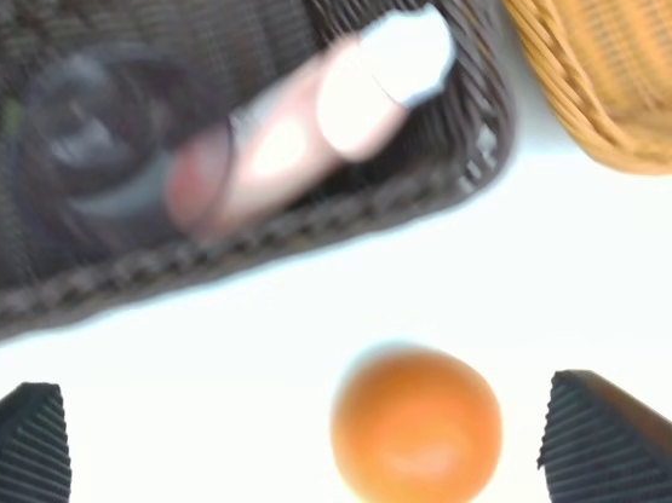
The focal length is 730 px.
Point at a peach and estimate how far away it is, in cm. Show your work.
Location: (417, 421)
Endpoints: (331, 426), (500, 426)
Size in pixels = 500 − 331 = 169 px
Real size ≈ 6.1 cm
Depth = focal length × real size ÷ size in pixels = 730 × 6.1 ÷ 169 = 26.3 cm
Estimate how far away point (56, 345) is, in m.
0.298
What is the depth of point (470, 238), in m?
0.309
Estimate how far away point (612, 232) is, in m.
0.310
